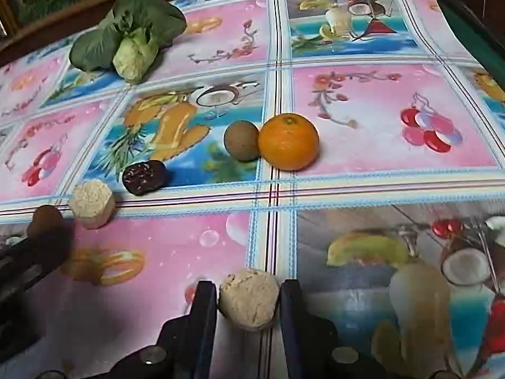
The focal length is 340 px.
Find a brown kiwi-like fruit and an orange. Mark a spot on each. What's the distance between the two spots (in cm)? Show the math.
Brown kiwi-like fruit: at (241, 140), depth ~ 18.3 cm
Orange: at (288, 141), depth ~ 16.6 cm
Gap across the image ~ 2.4 cm
Depth gap = 18.3 - 16.6 = 1.7 cm
Distance = sqrt(gap across the image**2 + depth gap**2) = sqrt(2.4**2 + 1.7**2) = 2.9 cm
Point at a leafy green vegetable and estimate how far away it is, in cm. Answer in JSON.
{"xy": [125, 36], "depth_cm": 28.4}
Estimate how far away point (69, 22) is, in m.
1.02
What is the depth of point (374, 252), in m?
0.14
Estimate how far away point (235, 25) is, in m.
0.33
